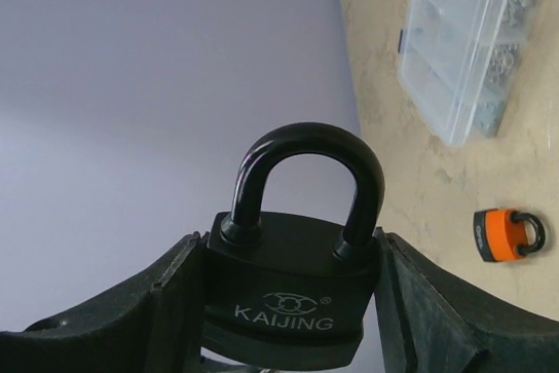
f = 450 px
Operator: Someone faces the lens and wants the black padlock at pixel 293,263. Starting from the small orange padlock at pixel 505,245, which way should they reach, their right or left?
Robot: right
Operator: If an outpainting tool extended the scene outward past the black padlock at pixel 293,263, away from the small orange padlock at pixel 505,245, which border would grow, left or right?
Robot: left
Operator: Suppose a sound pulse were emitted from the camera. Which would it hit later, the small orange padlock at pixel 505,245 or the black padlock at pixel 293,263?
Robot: the small orange padlock
